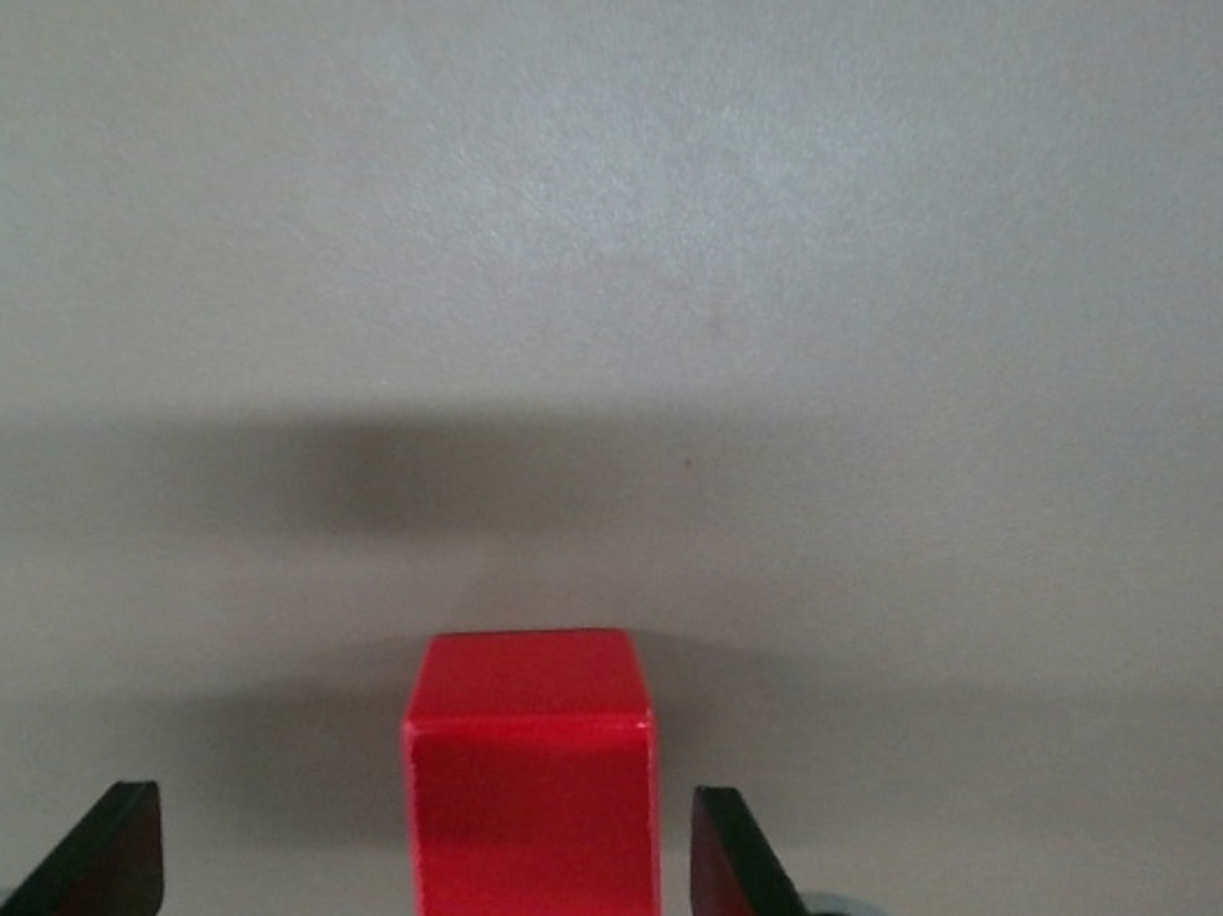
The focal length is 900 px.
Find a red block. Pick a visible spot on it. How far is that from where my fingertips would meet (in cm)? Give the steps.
Where the fingertips would meet: pixel (429, 806), depth ≈ 16.4 cm
Red block: pixel (533, 803), depth ≈ 16.8 cm
Forward = object depth - fingertip depth = 16.8 - 16.4 = 0.4 cm
Right of the fingertips ≈ 1.9 cm
Down from the fingertips ≈ 0.1 cm
Distance = √(forward² + right² + down²) = √(0.4² + 1.9² + 0.1²) = 1.9 cm
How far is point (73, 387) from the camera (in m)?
0.21
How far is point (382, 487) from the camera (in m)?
0.21
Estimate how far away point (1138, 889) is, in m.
0.22
